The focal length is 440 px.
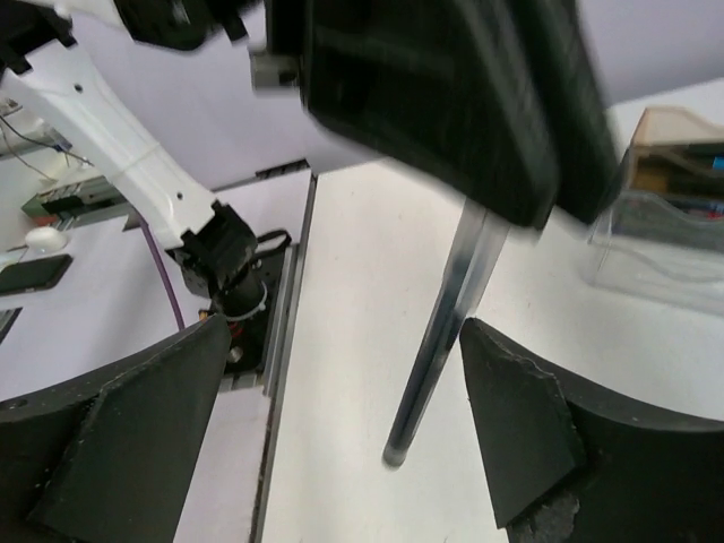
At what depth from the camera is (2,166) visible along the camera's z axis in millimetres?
1134

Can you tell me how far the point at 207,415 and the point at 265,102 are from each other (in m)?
0.663

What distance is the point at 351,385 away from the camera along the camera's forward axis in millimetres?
454

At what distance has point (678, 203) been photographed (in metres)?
0.480

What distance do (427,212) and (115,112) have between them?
37.9 centimetres

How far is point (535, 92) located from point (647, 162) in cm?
50.2

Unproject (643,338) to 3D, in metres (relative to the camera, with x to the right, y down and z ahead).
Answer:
(0.255, 0.055, 0.399)

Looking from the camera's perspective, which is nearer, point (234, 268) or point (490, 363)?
point (490, 363)

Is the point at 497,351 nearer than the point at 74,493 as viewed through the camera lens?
No

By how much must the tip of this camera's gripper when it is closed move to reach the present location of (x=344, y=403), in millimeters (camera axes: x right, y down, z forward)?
(-12, 108, 292)

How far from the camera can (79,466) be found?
7.3 centimetres

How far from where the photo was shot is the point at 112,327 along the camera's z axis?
0.636 metres

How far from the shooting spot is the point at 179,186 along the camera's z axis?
17.25 inches

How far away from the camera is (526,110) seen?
0.270 ft

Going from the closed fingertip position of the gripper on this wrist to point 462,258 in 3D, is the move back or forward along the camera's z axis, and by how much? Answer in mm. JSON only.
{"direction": "back", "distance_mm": 31}

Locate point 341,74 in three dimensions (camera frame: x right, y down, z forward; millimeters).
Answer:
(-6, -58, 125)

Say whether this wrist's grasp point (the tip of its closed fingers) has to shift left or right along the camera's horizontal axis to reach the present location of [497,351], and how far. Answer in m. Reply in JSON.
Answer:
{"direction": "right", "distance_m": 0.041}

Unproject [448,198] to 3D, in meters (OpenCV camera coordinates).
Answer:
(0.119, -0.110, 0.613)

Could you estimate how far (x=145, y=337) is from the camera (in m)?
0.598

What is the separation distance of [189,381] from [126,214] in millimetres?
868

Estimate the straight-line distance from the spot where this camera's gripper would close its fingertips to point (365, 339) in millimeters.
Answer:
342

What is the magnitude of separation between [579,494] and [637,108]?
2.362 ft

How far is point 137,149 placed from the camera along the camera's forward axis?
41.0 cm

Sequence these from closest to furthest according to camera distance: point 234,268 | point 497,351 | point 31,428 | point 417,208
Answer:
1. point 31,428
2. point 497,351
3. point 234,268
4. point 417,208

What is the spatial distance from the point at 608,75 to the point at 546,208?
0.726m

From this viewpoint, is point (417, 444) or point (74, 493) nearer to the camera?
point (74, 493)

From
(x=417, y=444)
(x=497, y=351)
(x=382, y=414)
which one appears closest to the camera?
(x=497, y=351)
